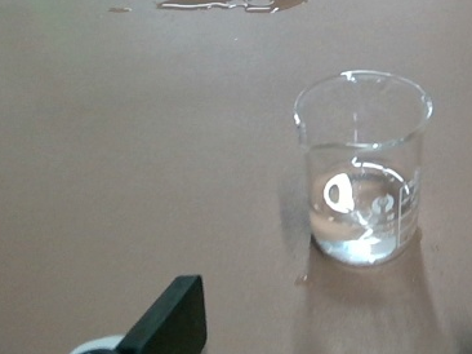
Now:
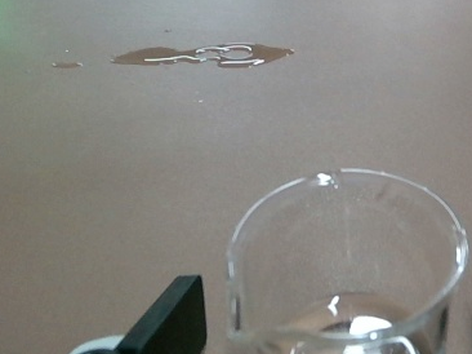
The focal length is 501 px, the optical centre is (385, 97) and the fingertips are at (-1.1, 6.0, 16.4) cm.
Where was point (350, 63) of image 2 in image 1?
[356, 10]
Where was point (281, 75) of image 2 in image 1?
[299, 19]
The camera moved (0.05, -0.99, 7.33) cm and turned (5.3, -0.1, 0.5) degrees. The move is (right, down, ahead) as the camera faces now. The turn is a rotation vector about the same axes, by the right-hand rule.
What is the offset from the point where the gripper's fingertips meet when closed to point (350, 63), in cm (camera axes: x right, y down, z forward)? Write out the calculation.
Match in image 1: (356, 10)
Lens distortion: small
Corrected for the turn = (356, 10) rotated by (-5.3, 0.1, -0.5) degrees = (357, 57)
Disparity in x = 357 - 350 = 7 px, too small to triangulate
Depth ~ 34.8 cm
Right of the camera = (x - centre x) * depth / focal length = (350 - 385) * 34.8 / 501 = -2.4 cm
Down from the camera = (y - centre y) * depth / focal length = (63 - 97) * 34.8 / 501 = -2.4 cm
From the fingertips = (right, down, depth) - fingertips = (-2.4, -2.4, 34.8) - (-1.1, 6.0, 16.4) = (-1.3, -8.4, 18.4) cm
Between the fingers? no
